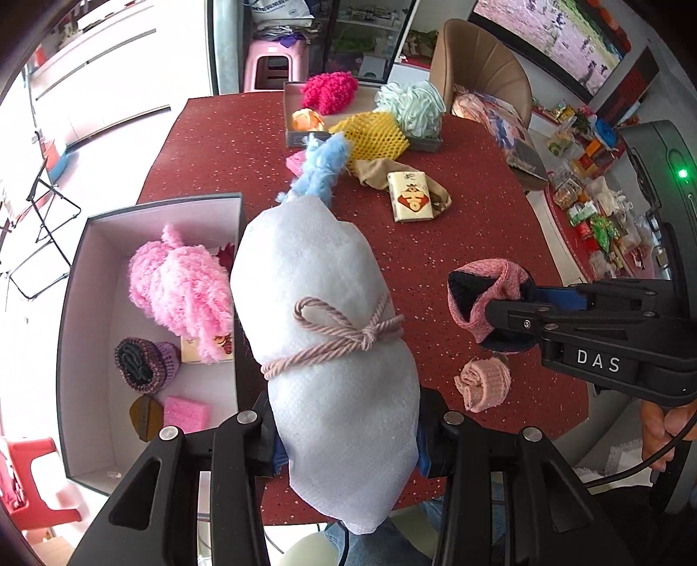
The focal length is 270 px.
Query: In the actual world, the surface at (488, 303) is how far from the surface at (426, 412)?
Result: 10.5 cm
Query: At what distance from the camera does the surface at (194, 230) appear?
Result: 25.4 cm
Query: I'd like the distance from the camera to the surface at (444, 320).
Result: 32.4 cm
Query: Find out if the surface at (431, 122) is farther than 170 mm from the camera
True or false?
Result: True
